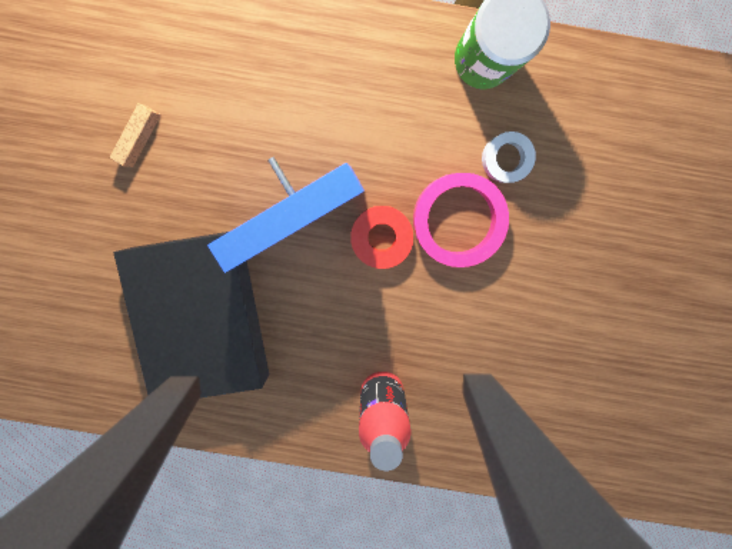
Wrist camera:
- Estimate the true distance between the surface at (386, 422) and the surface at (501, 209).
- 261 mm
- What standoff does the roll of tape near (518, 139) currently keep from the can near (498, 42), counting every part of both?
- 51 mm
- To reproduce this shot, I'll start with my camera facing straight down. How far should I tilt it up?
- 10 deg
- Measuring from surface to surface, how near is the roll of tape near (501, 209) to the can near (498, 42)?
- 92 mm
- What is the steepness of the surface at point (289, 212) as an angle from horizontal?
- 0 deg
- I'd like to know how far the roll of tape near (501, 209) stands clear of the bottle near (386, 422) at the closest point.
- 149 mm
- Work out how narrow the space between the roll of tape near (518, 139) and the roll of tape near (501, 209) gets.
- 7 mm
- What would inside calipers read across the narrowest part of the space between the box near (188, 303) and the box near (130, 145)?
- 89 mm
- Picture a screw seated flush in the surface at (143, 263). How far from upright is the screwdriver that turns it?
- 0 deg
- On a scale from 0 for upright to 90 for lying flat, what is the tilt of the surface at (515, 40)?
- 90 deg
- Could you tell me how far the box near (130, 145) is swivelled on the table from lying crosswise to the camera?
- 58 deg
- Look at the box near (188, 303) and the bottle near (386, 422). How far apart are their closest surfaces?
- 113 mm
